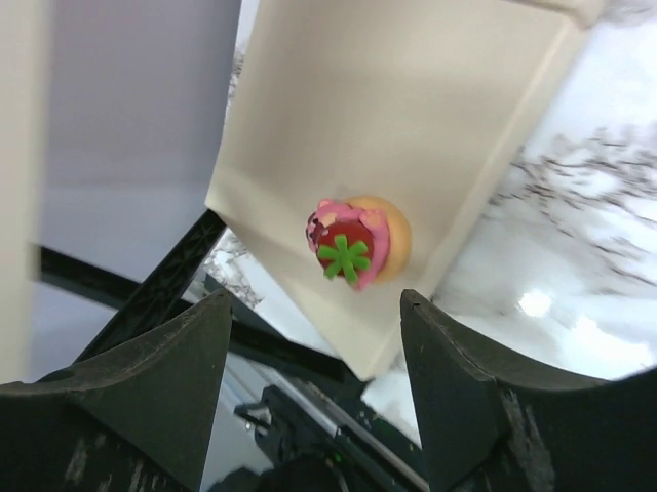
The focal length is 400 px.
Question: Tell me the distance between the camera and the spot at pixel (x=569, y=156). [inches] Round it. Leave out the unit.
Answer: 8

Question: Tell me the distance between the camera and the spot at pixel (x=73, y=208). [inches] Round it. Leave out the unit.
Answer: 15

Question: Tell me the distance between the camera and the spot at pixel (x=396, y=33). [inches] Round it. Leave out the unit.
Answer: 9

Question: Tell me the distance between the camera and the spot at pixel (x=630, y=197). [inches] Round it. Leave out the unit.
Answer: 7

Question: Tell me the distance between the camera and the spot at pixel (x=360, y=239). [inches] Round it. Leave out the unit.
Answer: 8

Question: Tell me the distance between the camera and the spot at pixel (x=286, y=135). [inches] Round it. Leave out the unit.
Answer: 12

